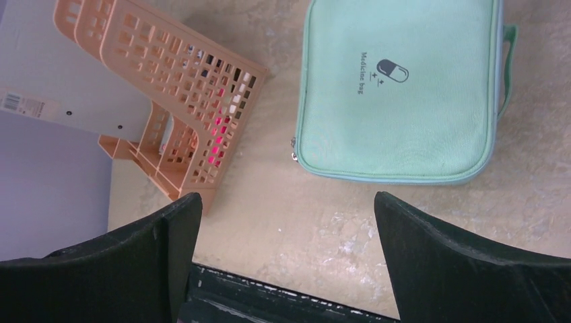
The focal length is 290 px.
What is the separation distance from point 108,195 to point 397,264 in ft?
3.007

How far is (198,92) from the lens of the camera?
451 millimetres

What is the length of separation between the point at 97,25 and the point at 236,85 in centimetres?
20.8

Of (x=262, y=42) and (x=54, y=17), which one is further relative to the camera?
(x=262, y=42)

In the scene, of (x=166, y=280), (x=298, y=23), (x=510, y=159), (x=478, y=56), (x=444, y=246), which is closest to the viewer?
(x=444, y=246)

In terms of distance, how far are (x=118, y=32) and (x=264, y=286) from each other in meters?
0.437

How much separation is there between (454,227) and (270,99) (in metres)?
0.472

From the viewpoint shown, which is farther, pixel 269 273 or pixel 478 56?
pixel 269 273

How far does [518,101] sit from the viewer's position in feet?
1.128

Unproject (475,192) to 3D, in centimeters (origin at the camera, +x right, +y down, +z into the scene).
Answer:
(23.0, 3.3, 36.2)

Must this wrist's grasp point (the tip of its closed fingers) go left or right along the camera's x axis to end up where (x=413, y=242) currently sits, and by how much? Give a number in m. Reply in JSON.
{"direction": "right", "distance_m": 0.045}

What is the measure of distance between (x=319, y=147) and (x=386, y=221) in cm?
25.3

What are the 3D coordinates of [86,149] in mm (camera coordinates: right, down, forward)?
(-552, -46, 781)

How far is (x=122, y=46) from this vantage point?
13.39 inches

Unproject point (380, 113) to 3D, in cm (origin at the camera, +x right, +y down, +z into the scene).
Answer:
(10.4, -6.2, 34.1)

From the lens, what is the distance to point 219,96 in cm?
48.5

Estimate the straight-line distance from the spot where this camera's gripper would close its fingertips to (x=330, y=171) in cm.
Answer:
22.5

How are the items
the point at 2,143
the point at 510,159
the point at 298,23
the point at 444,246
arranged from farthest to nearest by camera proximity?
the point at 2,143, the point at 298,23, the point at 510,159, the point at 444,246

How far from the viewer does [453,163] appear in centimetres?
29.5

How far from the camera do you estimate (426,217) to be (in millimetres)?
106

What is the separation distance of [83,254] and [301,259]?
1.441 ft

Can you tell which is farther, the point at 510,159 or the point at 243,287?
the point at 243,287

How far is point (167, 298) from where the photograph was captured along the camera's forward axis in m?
0.107

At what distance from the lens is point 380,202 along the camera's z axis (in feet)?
0.460

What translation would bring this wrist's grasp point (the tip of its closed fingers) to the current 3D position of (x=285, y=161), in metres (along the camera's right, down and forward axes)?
(-0.007, -0.025, 0.362)

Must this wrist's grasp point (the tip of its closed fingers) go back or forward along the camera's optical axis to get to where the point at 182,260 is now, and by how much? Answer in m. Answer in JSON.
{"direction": "back", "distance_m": 0.029}

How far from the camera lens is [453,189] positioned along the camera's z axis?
375 millimetres
